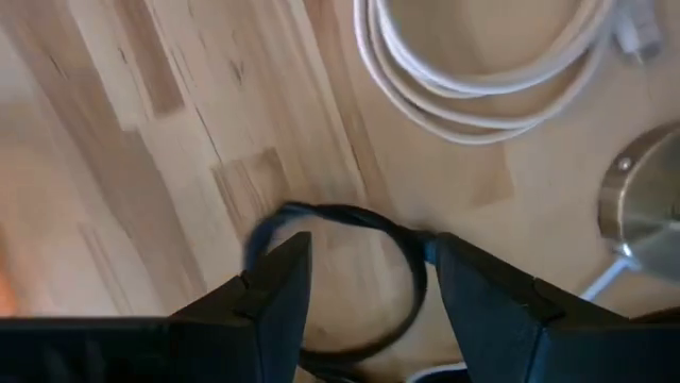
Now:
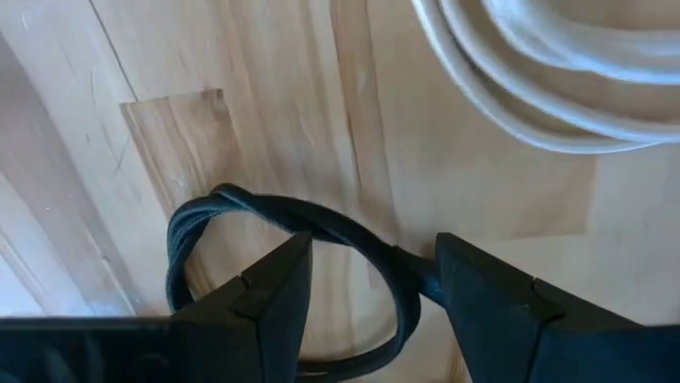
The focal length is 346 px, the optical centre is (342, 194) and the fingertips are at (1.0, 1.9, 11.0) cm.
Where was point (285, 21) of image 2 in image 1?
[309, 103]
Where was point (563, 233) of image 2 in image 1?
[501, 198]
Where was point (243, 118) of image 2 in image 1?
[289, 163]
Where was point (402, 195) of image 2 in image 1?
[394, 190]
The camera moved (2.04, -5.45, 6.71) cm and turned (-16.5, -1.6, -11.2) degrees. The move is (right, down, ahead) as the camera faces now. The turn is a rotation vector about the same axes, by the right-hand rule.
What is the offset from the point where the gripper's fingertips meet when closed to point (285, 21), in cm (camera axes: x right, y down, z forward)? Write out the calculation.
In image 1: (309, 103)
Lens distortion: small
Without the rotation = (309, 103) rotated by (16.5, 1.6, 11.2) degrees = (346, -20)
Parallax in x = 346 - 285 = 61 px
Pixels from centre = 346 - 342 = 4 px
Depth = (focal length × move right - pixels from centre × move ahead) / parallax = (346 × 2.04 - 4 × 6.71) / 61 = (705.84 - 26.84) / 61 = 679 / 61 = 11.1 cm
Right of the camera = (x - centre x) × depth / focal length = (285 - 342) × 11.1 / 346 = -1.8 cm
Down from the camera = (y - centre y) × depth / focal length = (21 - 194) × 11.1 / 346 = -5.5 cm
Offset = (right, down, depth) - fingertips = (-1.8, -5.5, 11.1) - (1.0, 1.9, 11.0) = (-2.8, -7.4, 0.1) cm
Between the fingers? no
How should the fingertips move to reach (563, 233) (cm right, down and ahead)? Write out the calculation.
In image 1: (501, 198)
Lens distortion: small
Without the rotation = (501, 198) rotated by (16.5, 1.6, 11.2) degrees = (523, 130)
Parallax in y = 130 - 233 = -103 px
Pixels from centre = 130 - 194 = -64 px
Depth = (focal length × move down - pixels from centre × move ahead) / parallax = (346 × (-5.45) - (-64) × 6.71) / (-103) = (-1885.7 - (-429.44)) / (-103) = -1456.26 / (-103) = 14.1 cm
Right of the camera = (x - centre x) × depth / focal length = (563 - 342) × 14.1 / 346 = 9.0 cm
Down from the camera = (y - centre y) × depth / focal length = (233 - 194) × 14.1 / 346 = 1.6 cm
Offset = (right, down, depth) - fingertips = (9.0, 1.6, 14.1) - (1.0, 1.9, 11.0) = (8.0, -0.3, 3.1) cm
Between the fingers? no
